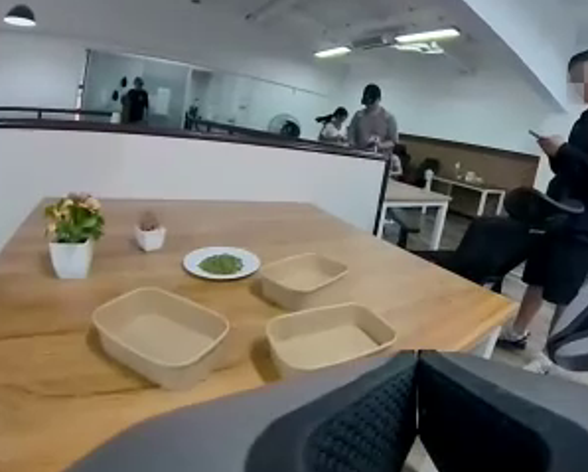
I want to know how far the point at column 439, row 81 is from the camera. Maybe 461.8 centimeters.
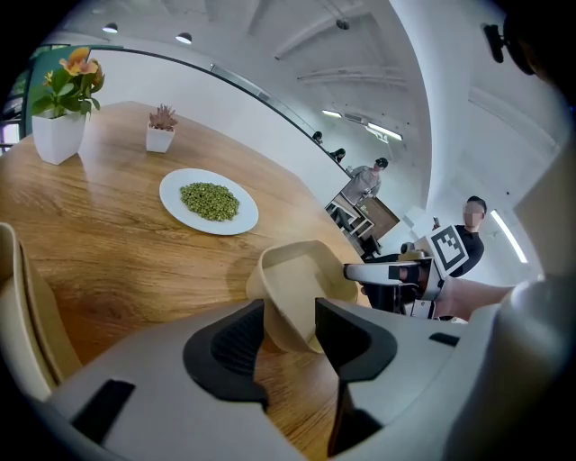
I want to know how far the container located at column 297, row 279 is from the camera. Maybe 16.3 centimeters.
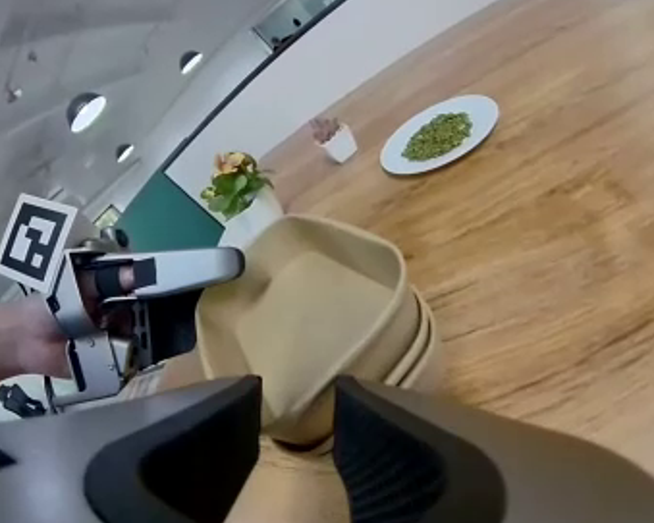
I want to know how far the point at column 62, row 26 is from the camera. Maybe 205.9 centimeters.
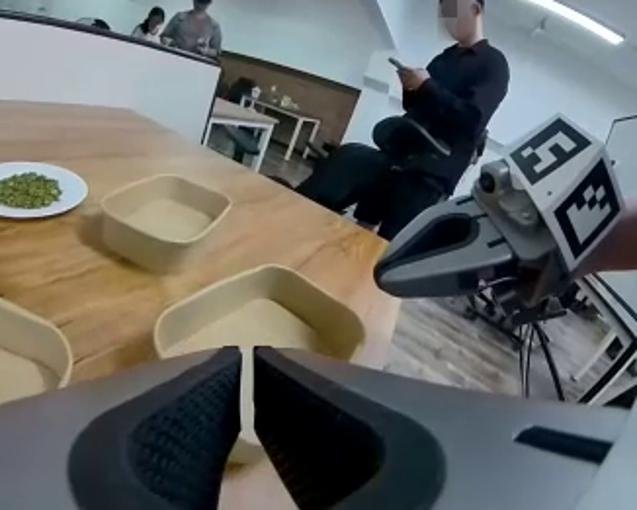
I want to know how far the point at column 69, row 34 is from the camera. Maybe 48.2 centimeters.
